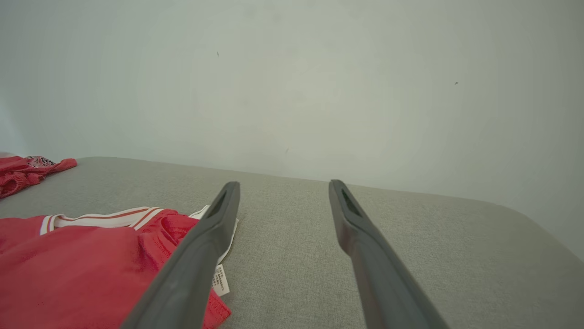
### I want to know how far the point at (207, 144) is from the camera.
67.6 cm

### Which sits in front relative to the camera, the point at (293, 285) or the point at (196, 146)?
the point at (293, 285)

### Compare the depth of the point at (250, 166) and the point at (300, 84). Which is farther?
the point at (250, 166)

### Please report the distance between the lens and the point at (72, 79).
68.8 cm

